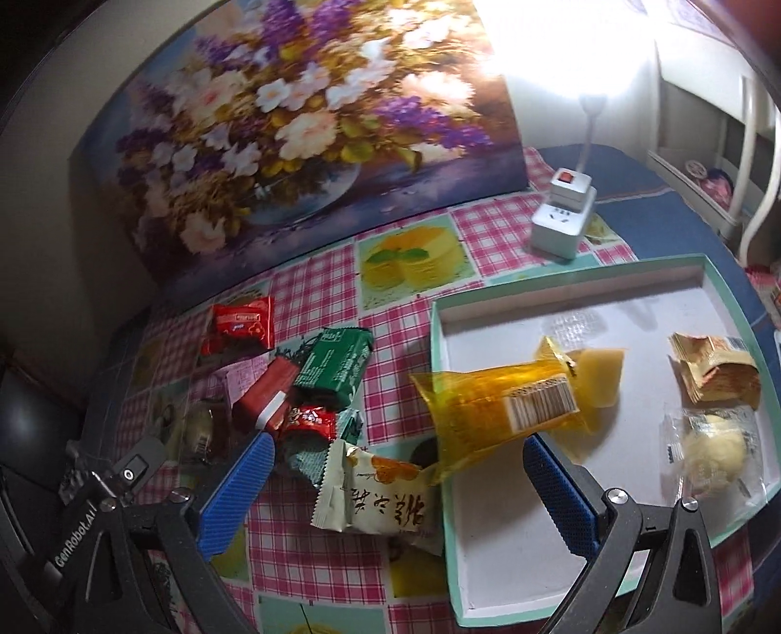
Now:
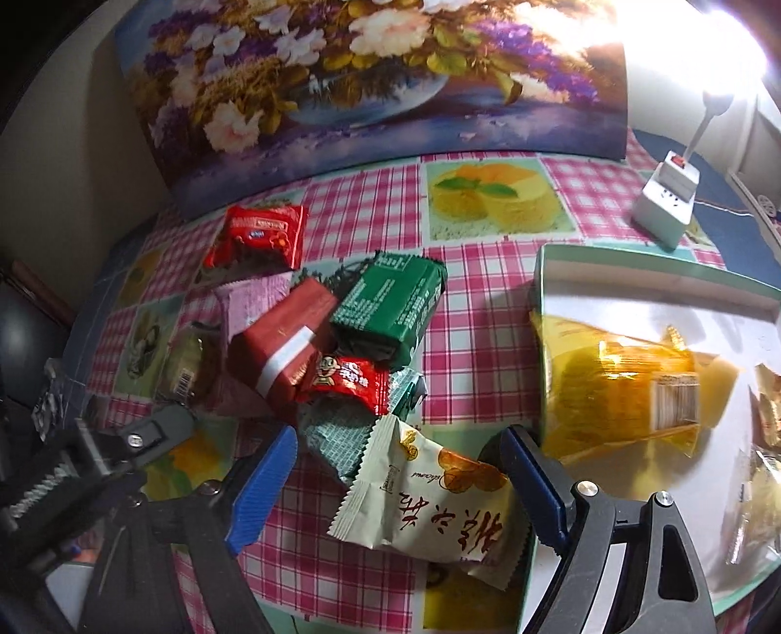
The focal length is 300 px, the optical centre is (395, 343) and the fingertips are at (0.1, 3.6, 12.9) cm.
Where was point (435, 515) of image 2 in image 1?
[376, 501]
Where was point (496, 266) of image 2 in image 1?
[411, 320]
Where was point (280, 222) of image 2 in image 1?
[254, 314]
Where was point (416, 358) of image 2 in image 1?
[357, 400]
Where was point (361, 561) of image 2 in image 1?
[342, 548]
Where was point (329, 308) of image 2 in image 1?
[294, 376]
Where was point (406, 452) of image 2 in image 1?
[351, 461]
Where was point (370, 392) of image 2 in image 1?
[324, 427]
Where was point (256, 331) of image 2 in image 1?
[247, 398]
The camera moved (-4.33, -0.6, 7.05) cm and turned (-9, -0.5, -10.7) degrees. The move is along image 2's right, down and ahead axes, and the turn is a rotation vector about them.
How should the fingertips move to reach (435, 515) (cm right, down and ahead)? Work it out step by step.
In image 1: (376, 501)
Lens distortion: too large to triangulate
Depth by eye: about 11.2 cm
Right of the camera: about 1.7 cm
Down from the camera: about 7.4 cm
Offset = (right, down, depth) - fingertips = (1.7, 7.4, 11.2) - (0.1, 3.6, 12.9) = (1.6, 3.8, -1.7) cm
Between the fingers? no
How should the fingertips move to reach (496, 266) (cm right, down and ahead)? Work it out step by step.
In image 1: (411, 320)
Lens distortion: too large to triangulate
Depth by eye: about 18.7 cm
Right of the camera: about 6.7 cm
Down from the camera: about -5.1 cm
Offset = (right, down, depth) - fingertips = (6.7, -5.1, 18.7) - (0.1, 3.6, 12.9) = (6.6, -8.7, 5.8) cm
Between the fingers? no
